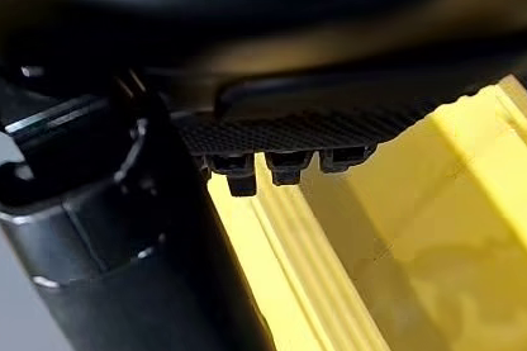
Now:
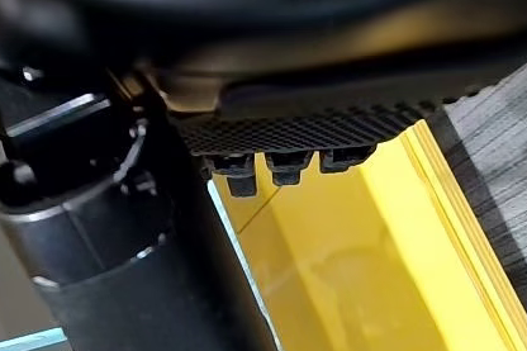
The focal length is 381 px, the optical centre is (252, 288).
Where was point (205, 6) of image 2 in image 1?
on the gripper
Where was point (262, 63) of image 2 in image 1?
on the gripper
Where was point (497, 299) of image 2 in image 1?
out of view
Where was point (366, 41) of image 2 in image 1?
on the gripper
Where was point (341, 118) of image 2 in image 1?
on the gripper
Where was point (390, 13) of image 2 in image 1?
on the gripper
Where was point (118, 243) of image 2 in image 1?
on the gripper
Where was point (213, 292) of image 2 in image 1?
on the gripper
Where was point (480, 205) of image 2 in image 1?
out of view
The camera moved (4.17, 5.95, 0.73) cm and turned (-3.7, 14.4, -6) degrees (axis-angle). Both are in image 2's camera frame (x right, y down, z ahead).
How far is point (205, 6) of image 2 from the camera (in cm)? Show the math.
Match in image 1: it moves with the camera, so can't triangulate
Depth ≈ 5.0 cm
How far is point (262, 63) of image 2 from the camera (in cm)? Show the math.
Match in image 1: it moves with the camera, so can't triangulate
Depth ≈ 5.4 cm
